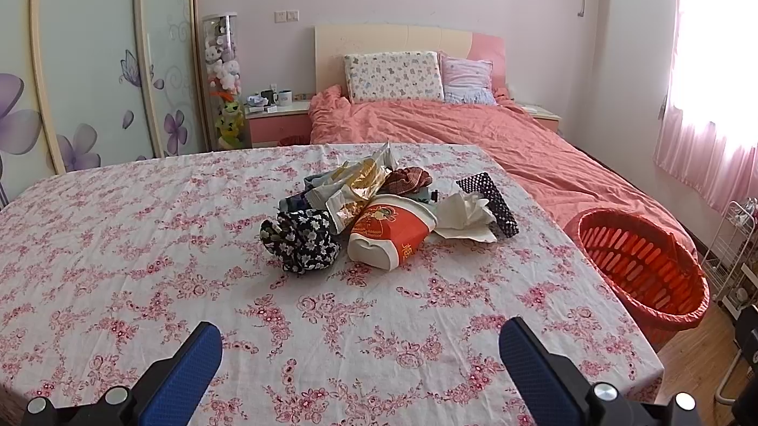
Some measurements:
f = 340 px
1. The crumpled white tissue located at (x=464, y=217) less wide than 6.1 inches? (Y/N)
Y.
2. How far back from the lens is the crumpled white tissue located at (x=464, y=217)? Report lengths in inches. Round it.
15 inches.
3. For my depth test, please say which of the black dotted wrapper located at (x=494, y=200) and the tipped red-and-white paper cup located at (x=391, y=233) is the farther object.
The black dotted wrapper.
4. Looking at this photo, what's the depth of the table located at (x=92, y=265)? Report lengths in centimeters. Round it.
33 centimeters.
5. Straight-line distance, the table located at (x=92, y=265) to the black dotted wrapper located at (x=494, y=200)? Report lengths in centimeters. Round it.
52 centimeters.
